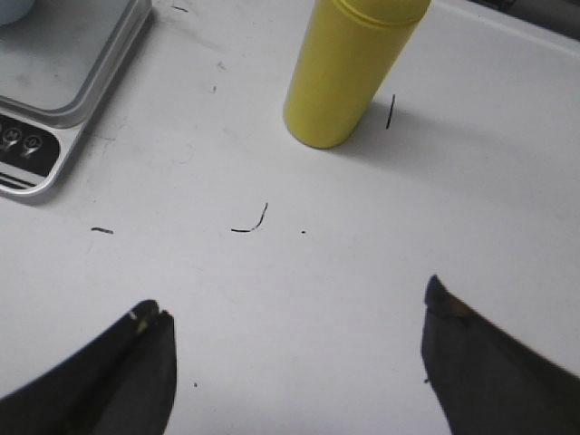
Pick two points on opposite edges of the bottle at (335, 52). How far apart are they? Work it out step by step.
Real span: about 6.0 cm
Edges: (305, 34), (381, 81)
Span in the image = sqrt((381 - 305)^2 + (81 - 34)^2) = 89 px
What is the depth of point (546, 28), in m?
0.49
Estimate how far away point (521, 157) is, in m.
0.42
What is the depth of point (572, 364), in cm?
35.0
